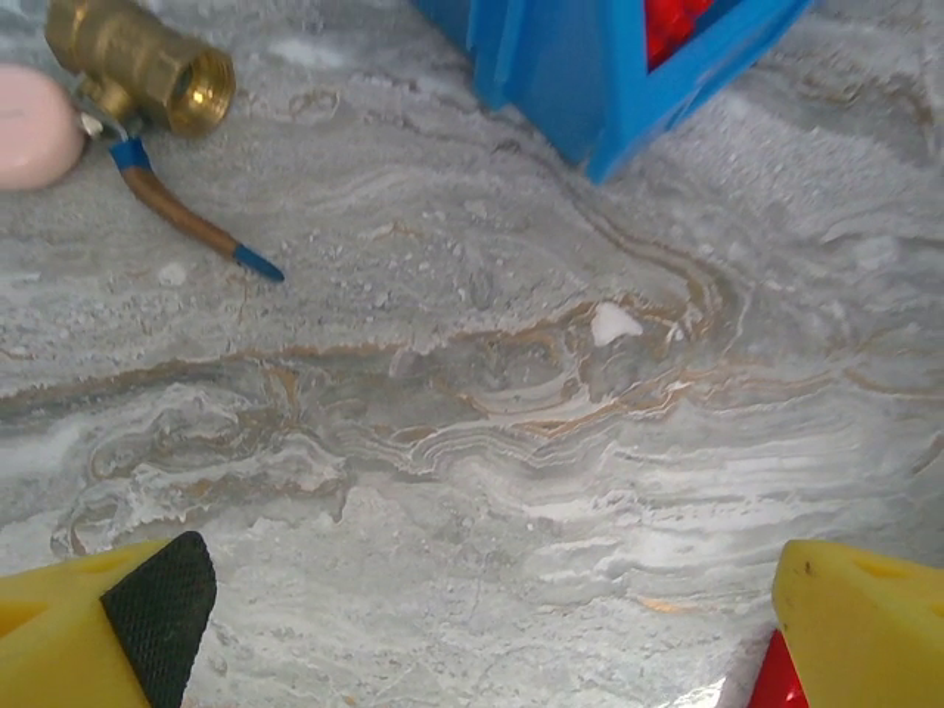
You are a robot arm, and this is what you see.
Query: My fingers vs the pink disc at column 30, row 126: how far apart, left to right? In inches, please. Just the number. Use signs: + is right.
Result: -6.8
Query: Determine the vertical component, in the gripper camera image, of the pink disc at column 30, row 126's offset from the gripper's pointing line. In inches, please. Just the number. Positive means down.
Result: -2.2
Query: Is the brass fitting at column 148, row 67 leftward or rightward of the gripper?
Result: left
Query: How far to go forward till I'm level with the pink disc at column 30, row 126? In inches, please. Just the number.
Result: 6.3
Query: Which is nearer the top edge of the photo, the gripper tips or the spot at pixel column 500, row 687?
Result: the gripper tips
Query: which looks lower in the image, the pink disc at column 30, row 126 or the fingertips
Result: the fingertips
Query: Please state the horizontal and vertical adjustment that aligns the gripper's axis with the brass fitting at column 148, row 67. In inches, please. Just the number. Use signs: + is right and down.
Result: (-4.9, -3.0)
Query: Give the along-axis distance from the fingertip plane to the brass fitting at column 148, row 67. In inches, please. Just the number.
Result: 6.5
